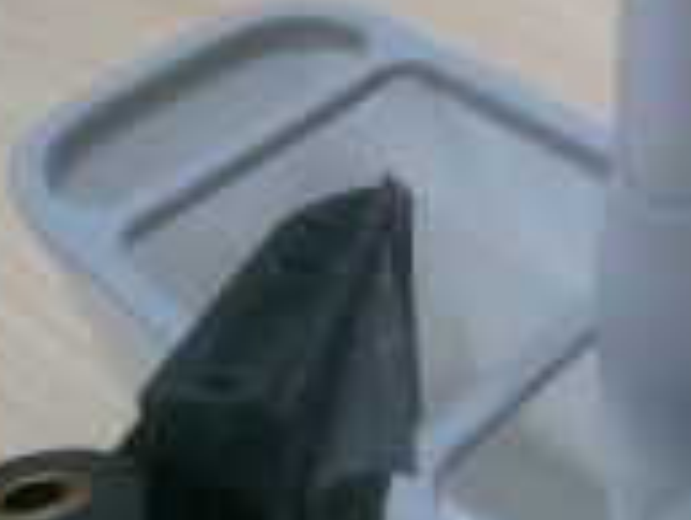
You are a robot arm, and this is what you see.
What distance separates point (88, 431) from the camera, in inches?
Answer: ~13.0 inches
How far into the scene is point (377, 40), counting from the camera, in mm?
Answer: ~237 millimeters
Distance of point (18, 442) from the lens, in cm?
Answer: ~33.2 centimeters
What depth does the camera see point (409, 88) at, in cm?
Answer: ~23.7 centimeters
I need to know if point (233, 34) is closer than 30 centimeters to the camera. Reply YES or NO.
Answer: YES
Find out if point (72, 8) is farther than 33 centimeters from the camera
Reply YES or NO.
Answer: YES
